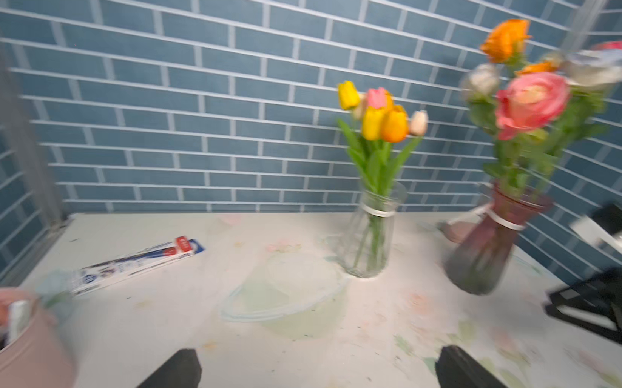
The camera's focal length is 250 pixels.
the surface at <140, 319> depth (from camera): 37.7 centimetres
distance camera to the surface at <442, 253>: 62.3 centimetres
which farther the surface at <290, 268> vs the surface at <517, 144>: the surface at <290, 268>
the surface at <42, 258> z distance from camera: 44.6 centimetres
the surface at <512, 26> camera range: 45.3 centimetres
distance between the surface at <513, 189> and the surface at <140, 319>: 63.7 centimetres
